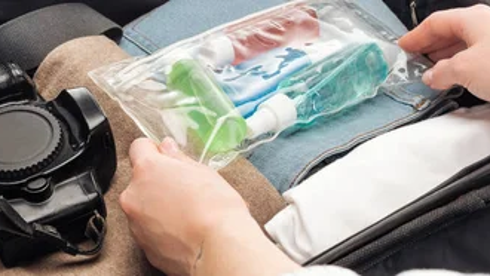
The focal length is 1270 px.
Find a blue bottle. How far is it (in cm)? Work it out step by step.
Location: (322, 89)
Edge pixels: (248, 126), (383, 58)
Size in the image = √((383 − 248)² + (126 − 58)²) = 151 px
Physical size ≈ 11.8 cm
Distance = focal length × physical size ÷ size in the image = 1270 × 11.8 ÷ 151 = 99.2 cm
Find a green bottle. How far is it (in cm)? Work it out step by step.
Location: (208, 107)
Edge pixels: (178, 61), (233, 149)
Size in the image = √((233 − 178)² + (149 − 61)²) = 104 px
Physical size ≈ 7.7 cm
Distance = focal length × physical size ÷ size in the image = 1270 × 7.7 ÷ 104 = 94.0 cm
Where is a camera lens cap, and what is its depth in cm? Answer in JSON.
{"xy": [14, 143], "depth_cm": 89.5}
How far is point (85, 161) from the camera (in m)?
0.91
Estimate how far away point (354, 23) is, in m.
1.05
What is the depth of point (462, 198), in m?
0.86
